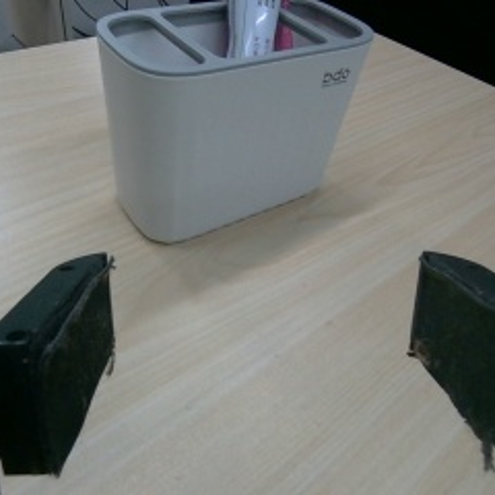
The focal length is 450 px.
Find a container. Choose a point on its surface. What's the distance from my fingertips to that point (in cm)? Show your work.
Where the fingertips would meet: at (267, 277), depth ≈ 11.4 cm
Container: at (223, 122), depth ≈ 22.5 cm
Ahead = object depth − fingertip depth = 22.5 − 11.4 = 11.1 cm
Right of the fingertips ≈ -1.2 cm
Down from the fingertips ≈ -7.0 cm
Straight-line distance = √(ahead² + right² + down²) = √(11.1² + (-1.2)² + (-7.0)²) = 13.2 cm
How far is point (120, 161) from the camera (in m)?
0.255
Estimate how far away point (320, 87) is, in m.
0.248
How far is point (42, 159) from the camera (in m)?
0.324
